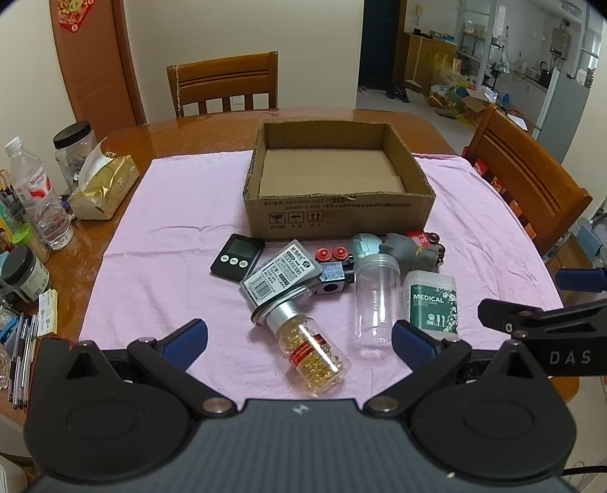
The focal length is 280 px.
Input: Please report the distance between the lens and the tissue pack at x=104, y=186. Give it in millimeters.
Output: I'd estimate 410 millimeters.
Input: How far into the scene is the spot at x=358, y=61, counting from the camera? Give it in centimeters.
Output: Maybe 181.5 centimeters.
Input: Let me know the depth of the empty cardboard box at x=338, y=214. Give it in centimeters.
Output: 36.4 centimeters or so.
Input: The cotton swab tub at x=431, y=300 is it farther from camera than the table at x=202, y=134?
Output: no
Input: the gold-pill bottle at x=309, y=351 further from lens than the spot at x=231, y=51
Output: no
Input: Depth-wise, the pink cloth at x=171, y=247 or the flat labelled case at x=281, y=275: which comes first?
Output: It's the flat labelled case.
